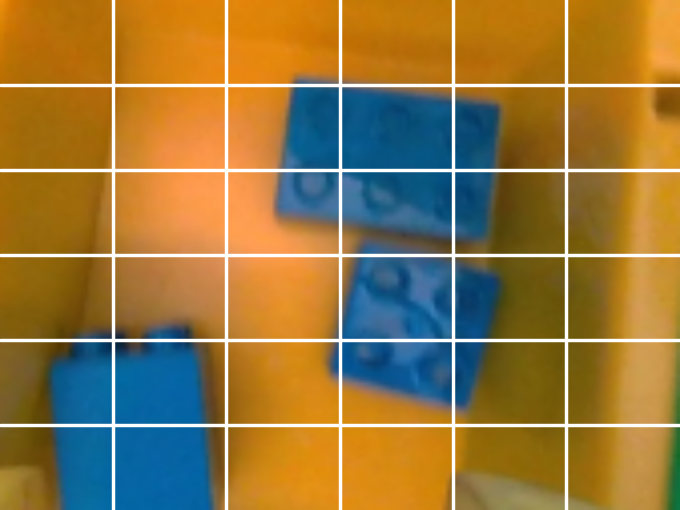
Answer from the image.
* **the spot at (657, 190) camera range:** 123 mm
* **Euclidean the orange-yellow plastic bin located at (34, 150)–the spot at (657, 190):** 106 mm
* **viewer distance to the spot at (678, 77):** 124 mm
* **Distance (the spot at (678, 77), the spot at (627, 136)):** 11 mm
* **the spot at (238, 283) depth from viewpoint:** 192 mm
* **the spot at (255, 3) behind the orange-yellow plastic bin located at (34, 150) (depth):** 28 mm
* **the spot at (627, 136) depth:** 126 mm
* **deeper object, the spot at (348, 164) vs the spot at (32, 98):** the spot at (348, 164)
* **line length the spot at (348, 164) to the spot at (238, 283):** 42 mm
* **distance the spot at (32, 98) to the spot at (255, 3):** 56 mm
